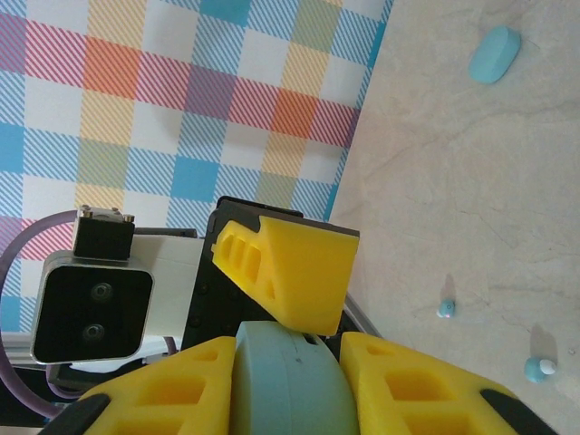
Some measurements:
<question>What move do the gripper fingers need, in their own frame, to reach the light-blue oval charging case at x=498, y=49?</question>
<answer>0.231 meters right / 0.068 meters up / 0.364 meters forward</answer>
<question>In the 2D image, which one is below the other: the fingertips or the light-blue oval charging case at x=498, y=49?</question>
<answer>the fingertips</answer>
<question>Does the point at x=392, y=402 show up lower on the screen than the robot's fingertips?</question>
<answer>yes</answer>
